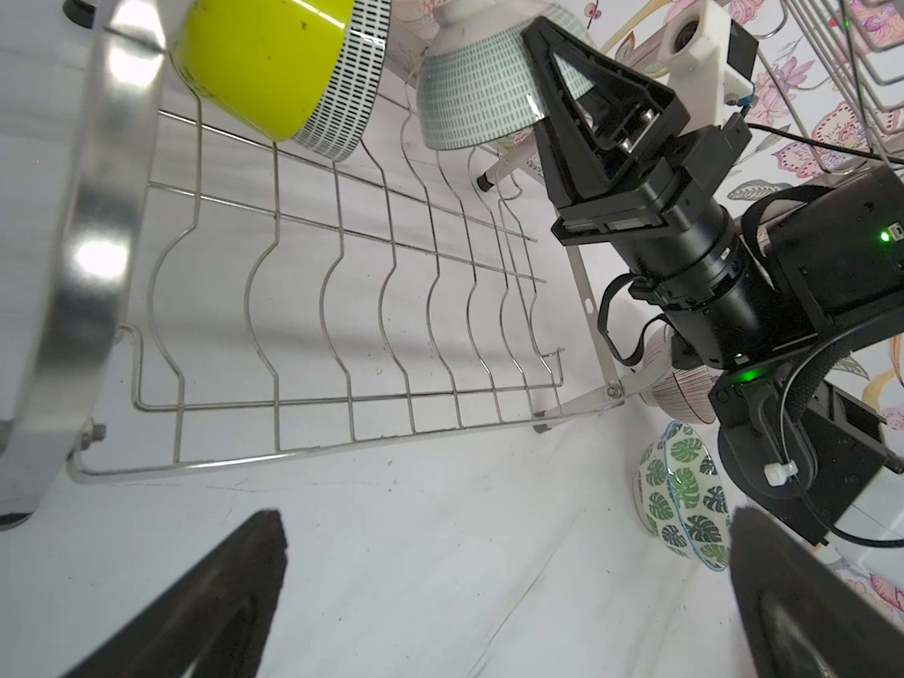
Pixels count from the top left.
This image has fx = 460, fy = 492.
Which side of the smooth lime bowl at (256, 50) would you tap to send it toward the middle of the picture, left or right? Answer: Left
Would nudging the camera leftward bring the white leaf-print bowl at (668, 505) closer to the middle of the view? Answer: No
